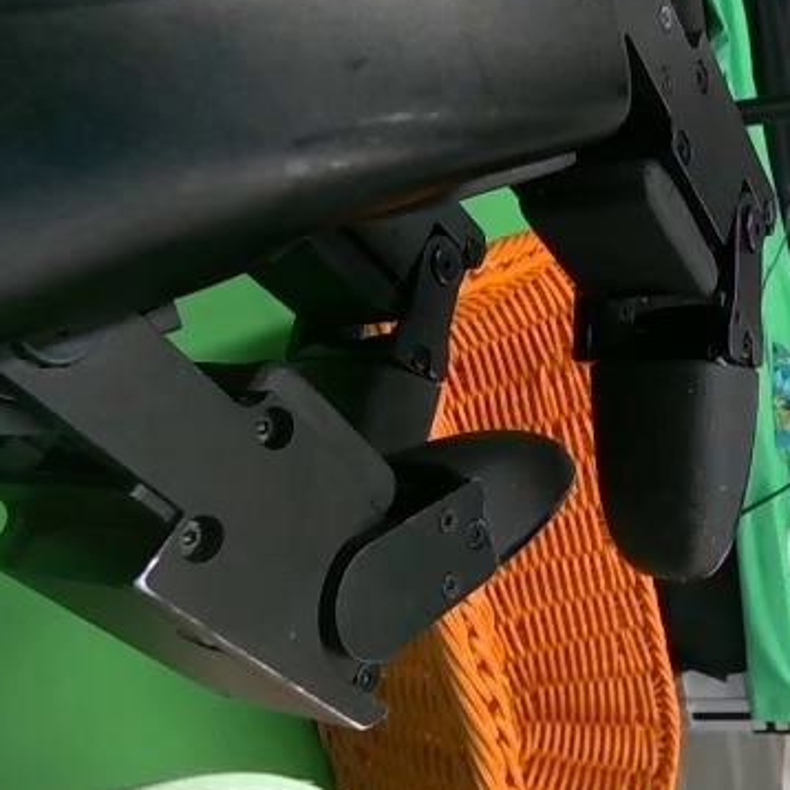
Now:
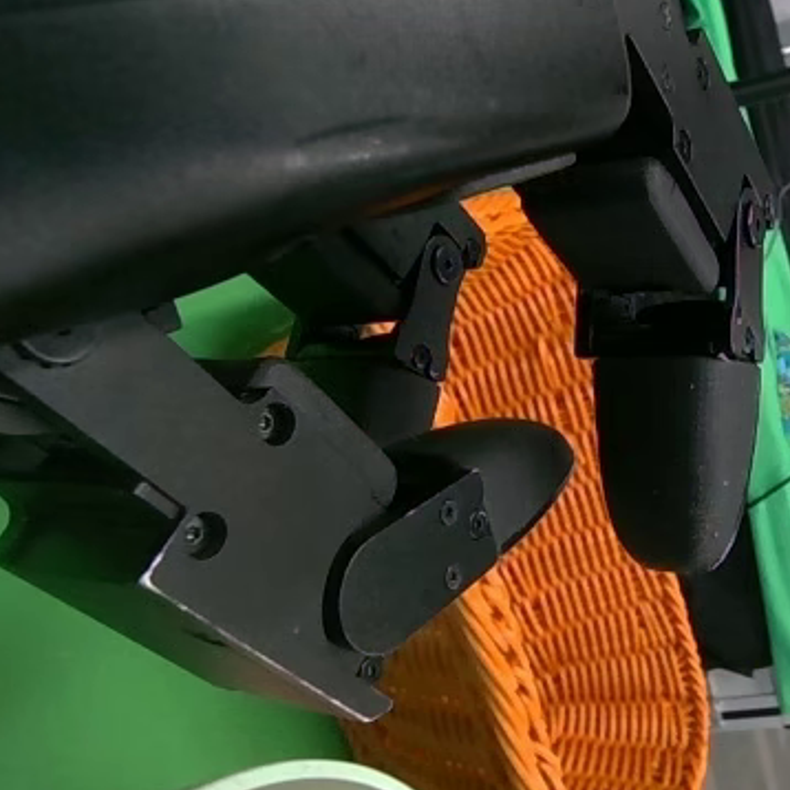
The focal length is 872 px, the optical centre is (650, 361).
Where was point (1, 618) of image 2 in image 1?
[10, 658]
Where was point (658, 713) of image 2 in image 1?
[631, 737]
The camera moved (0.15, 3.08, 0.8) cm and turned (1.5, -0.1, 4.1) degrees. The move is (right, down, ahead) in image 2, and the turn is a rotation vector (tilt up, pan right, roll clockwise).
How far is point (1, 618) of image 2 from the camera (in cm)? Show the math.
Same point in image 1: (10, 658)
Lens distortion: too large to triangulate
Estimated depth ≈ 21.2 cm
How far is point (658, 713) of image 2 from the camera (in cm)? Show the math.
Same point in image 1: (631, 737)
Lens distortion: small
Without the rotation = (631, 737) rotated by (-1.5, 0.1, -4.1) degrees = (660, 765)
Shift in y = 765 − 713 = 52 px
Pixels from centre = 765 − 361 = 404 px
Depth = (focal length × move down − pixels from centre × move ahead) / shift = (872 × 3.08 − 404 × 0.8) / 52 = (2685.76 − 323.2) / 52 = 2362.56 / 52 = 45.4 cm
